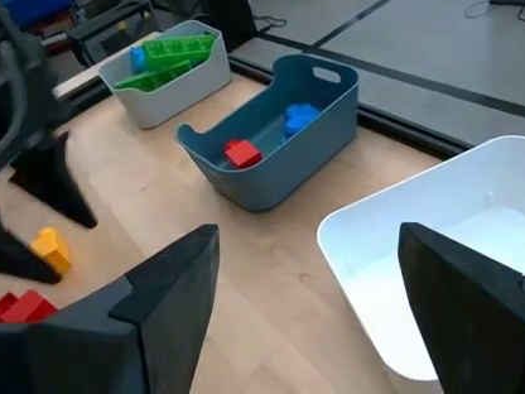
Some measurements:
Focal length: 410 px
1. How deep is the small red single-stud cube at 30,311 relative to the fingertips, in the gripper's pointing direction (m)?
0.228 metres.
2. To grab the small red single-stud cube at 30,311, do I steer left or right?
Left.
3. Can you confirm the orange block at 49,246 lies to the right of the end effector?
Nope.
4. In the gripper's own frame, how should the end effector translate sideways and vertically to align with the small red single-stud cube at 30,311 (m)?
0.248 metres to the left, 0.215 metres down.
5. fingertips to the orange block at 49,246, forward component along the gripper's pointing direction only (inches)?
11.8 inches.
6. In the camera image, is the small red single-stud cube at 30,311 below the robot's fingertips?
Yep.
